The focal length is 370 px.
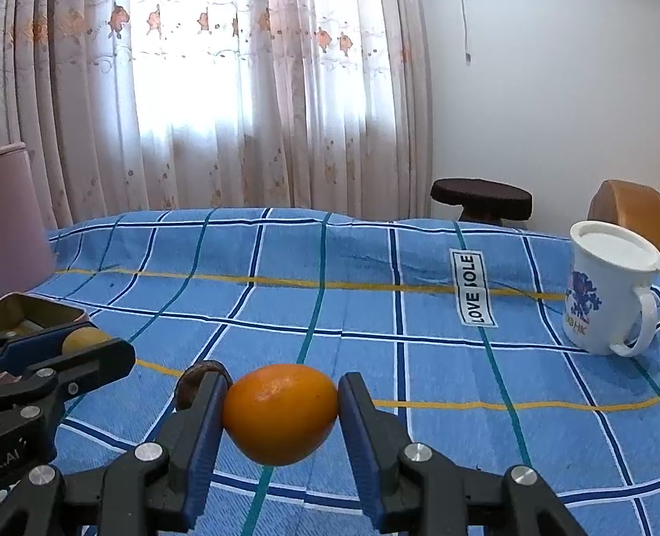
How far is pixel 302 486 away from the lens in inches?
6.58

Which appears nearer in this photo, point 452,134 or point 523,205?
point 523,205

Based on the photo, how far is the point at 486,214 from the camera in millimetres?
1865

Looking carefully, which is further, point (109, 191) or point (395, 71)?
point (395, 71)

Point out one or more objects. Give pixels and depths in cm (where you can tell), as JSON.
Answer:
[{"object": "white mug", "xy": [609, 289]}, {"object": "dark brown fruit", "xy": [194, 381]}, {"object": "tin", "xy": [38, 307], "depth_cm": 27.0}]

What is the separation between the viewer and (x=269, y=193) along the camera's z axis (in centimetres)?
147.0

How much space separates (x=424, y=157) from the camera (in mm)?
2308

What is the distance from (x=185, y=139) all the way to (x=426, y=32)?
6.146 feet

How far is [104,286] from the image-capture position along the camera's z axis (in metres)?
0.394

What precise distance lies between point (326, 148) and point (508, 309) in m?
1.510

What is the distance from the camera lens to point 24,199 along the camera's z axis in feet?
1.226

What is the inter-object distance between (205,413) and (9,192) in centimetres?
49.9

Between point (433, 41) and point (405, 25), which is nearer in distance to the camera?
point (405, 25)

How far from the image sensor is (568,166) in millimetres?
1890

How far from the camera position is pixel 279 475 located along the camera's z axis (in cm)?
17.4

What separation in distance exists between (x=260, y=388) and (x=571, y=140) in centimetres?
246.8

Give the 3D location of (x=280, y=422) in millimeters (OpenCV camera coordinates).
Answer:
(-14, 45, 100)

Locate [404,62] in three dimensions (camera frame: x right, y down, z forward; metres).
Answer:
(0.505, -1.284, 2.006)
